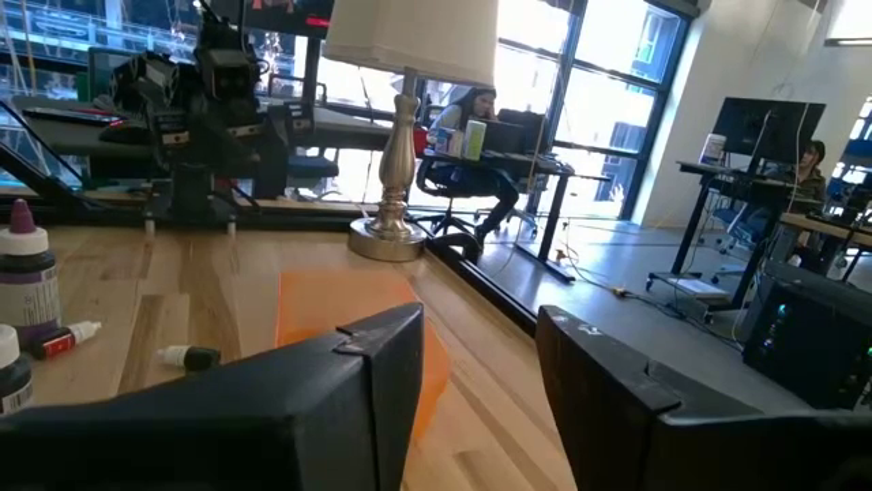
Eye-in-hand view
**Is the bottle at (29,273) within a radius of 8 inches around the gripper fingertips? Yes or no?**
no

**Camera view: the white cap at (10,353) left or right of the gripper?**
left

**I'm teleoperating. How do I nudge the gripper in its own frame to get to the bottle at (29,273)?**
13.0 inches to the left, 3.2 inches down, 8.3 inches forward

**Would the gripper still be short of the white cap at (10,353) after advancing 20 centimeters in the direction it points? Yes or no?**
no

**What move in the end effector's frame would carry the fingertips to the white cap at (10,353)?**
9.3 inches to the left, 3.0 inches down, 3.8 inches forward

